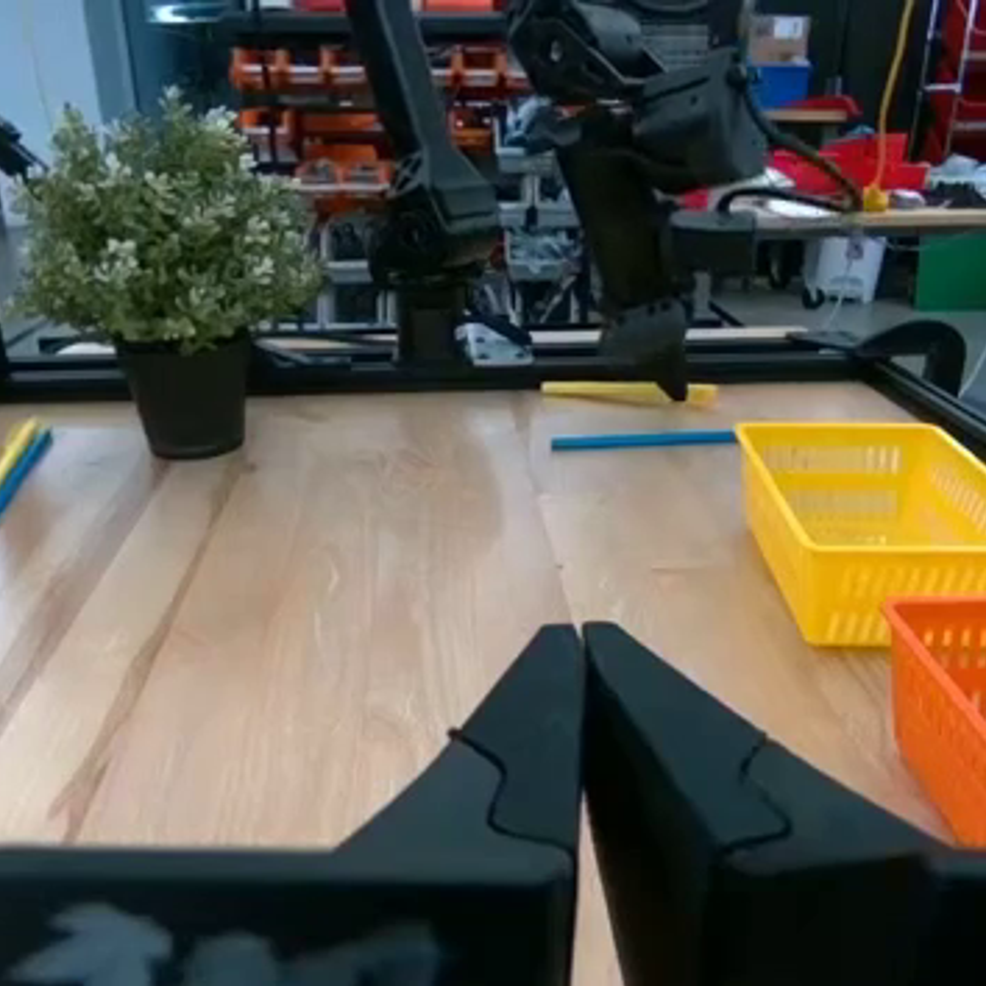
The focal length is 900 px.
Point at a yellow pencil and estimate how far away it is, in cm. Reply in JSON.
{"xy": [29, 427], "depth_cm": 64.1}
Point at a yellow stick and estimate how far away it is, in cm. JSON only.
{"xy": [600, 391], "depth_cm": 73.5}
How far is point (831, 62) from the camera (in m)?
4.640
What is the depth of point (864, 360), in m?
0.759
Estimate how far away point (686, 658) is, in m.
0.396
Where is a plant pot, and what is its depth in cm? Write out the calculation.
Position in the image: (190, 388)
Opposite edges: (136, 400), (244, 397)
Span in the image = √((244 − 136)² + (400 − 397)²) = 108 px
Real span ≈ 6.9 cm
Depth = focal length × real span ÷ span in the image = 900 × 6.9 ÷ 108 = 57.5 cm
